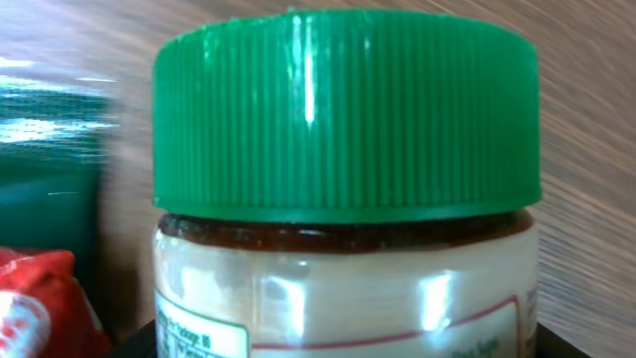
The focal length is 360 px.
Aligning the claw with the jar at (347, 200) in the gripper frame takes 0 in to the right and 2 in up.
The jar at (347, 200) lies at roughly 2 in from the camera.
